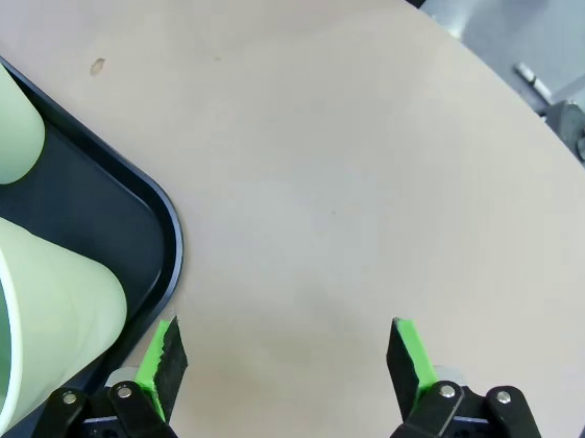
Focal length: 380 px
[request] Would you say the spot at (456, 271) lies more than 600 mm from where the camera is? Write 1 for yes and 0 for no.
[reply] 0
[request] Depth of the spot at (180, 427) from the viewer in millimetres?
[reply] 222 mm
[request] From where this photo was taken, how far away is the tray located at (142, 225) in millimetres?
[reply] 238 mm
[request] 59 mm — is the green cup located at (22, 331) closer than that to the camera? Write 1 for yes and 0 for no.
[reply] 0
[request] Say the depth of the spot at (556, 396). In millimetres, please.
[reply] 274 mm
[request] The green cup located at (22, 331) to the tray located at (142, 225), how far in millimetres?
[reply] 162 mm
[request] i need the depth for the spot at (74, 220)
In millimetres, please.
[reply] 232 mm
